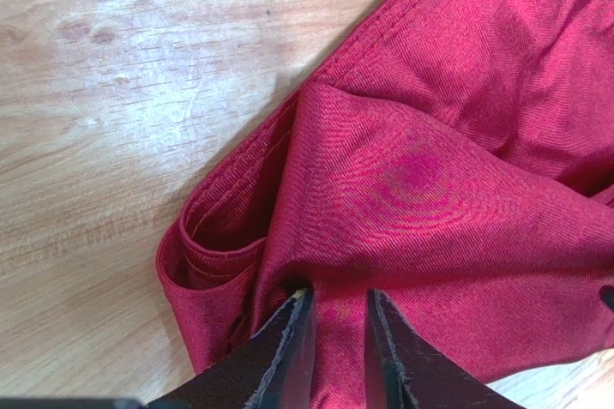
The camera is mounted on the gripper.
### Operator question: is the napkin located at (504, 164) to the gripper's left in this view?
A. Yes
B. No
B. No

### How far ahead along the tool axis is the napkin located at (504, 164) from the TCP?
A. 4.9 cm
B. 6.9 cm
A. 4.9 cm

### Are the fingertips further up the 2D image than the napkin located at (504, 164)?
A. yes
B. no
B. no

